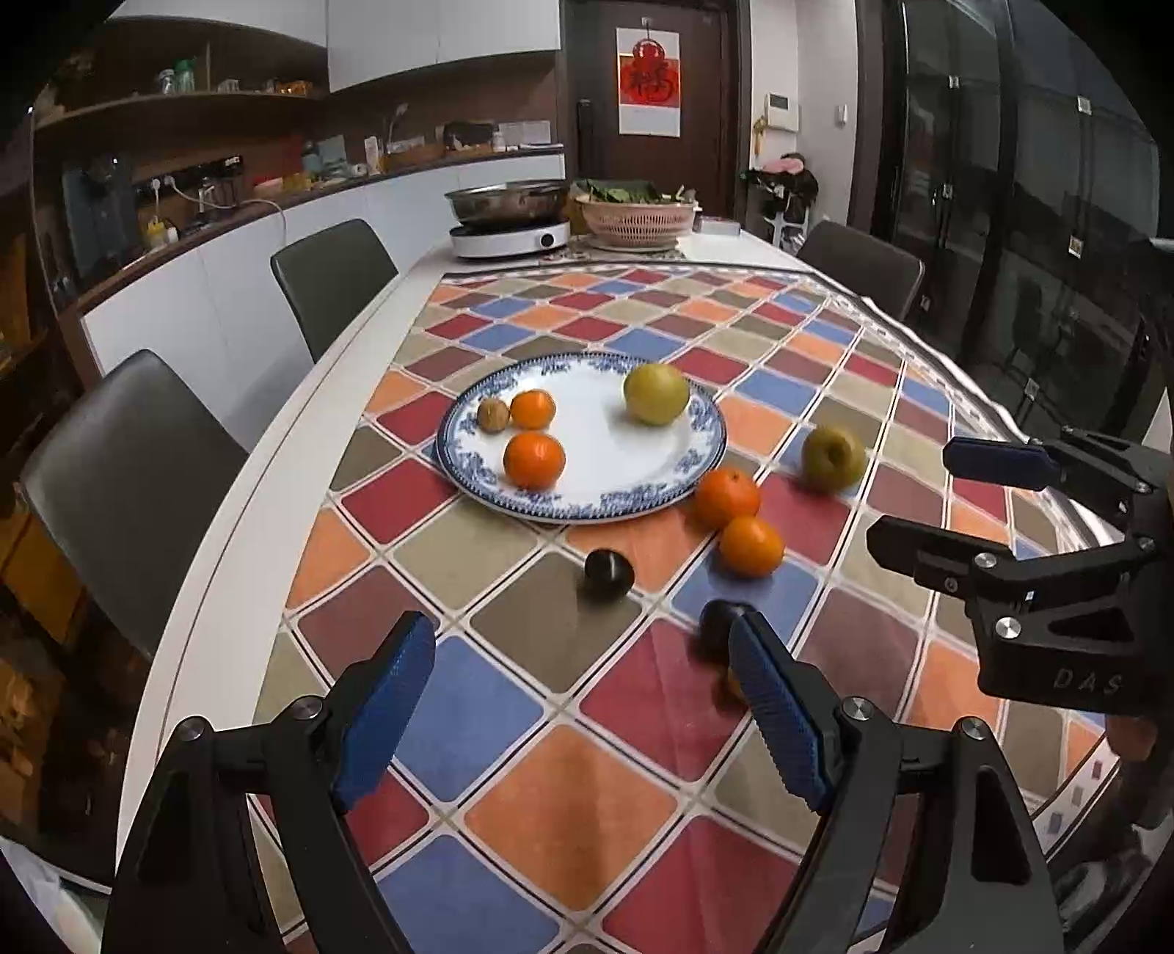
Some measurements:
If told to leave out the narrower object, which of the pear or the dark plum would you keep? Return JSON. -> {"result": "the pear"}
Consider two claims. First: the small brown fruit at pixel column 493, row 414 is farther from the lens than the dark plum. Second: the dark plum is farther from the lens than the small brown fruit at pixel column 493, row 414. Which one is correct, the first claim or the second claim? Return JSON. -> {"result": "the first claim"}
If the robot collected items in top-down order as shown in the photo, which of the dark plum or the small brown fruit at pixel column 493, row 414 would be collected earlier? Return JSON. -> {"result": "the small brown fruit"}
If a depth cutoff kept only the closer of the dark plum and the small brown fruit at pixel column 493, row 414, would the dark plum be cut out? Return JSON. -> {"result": "no"}
